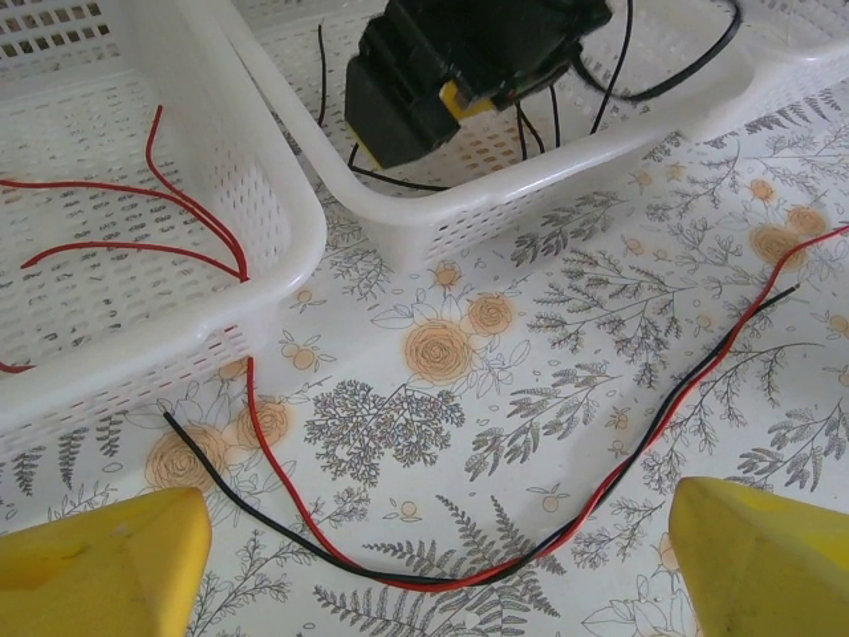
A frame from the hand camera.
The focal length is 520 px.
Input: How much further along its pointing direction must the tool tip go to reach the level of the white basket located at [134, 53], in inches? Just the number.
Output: 14.4
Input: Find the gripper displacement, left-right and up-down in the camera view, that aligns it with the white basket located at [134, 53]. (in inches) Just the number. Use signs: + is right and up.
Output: (-8.9, +3.3)
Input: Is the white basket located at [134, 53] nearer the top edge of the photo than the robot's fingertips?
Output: yes
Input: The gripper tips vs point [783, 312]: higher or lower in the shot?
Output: lower
